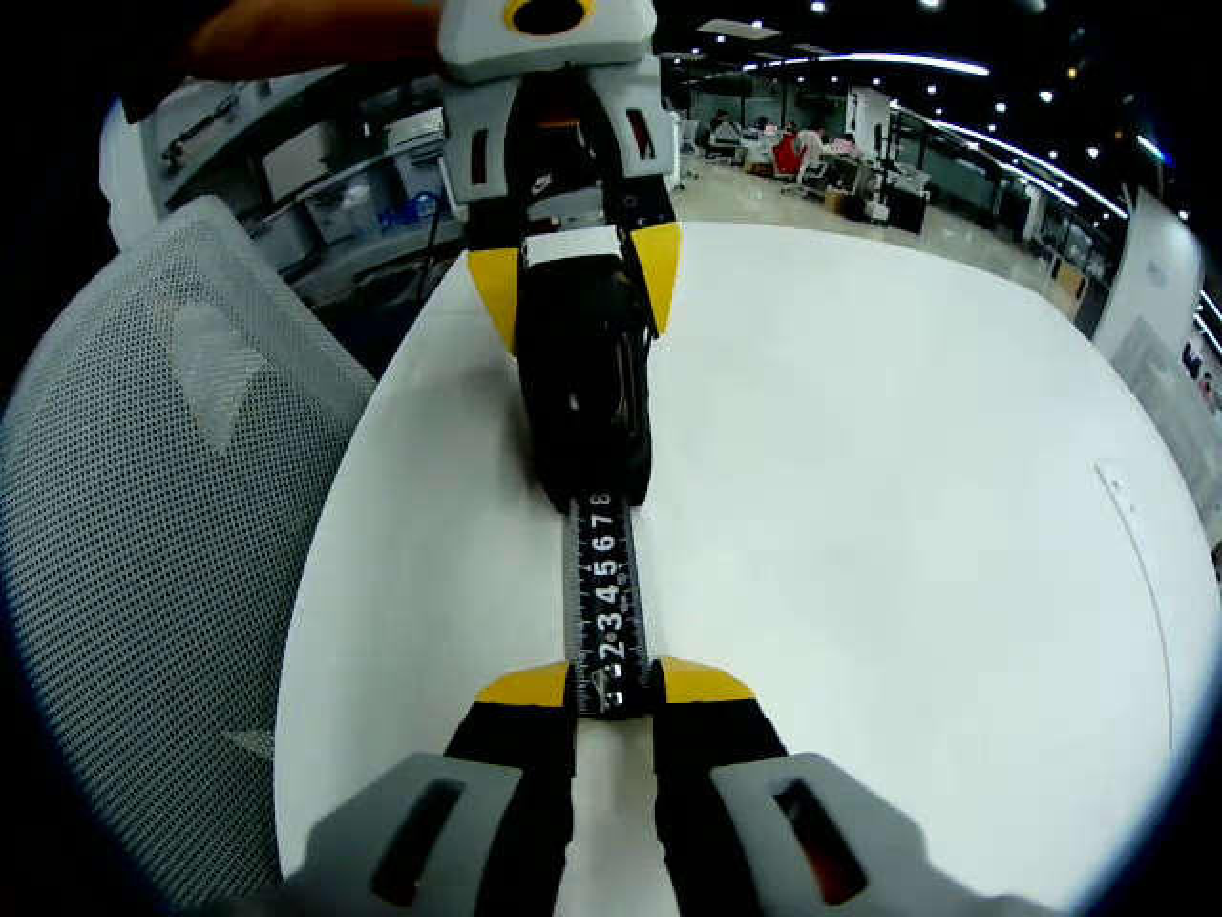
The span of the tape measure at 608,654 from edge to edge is 2.3 cm.
